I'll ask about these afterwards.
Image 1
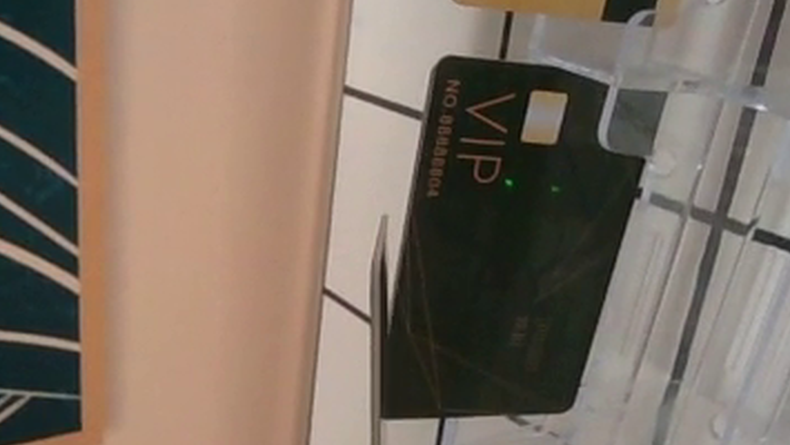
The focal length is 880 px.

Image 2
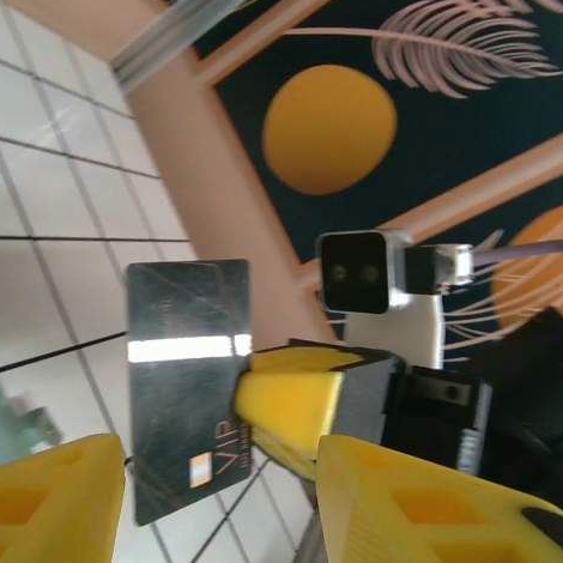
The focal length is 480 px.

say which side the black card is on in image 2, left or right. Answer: Left
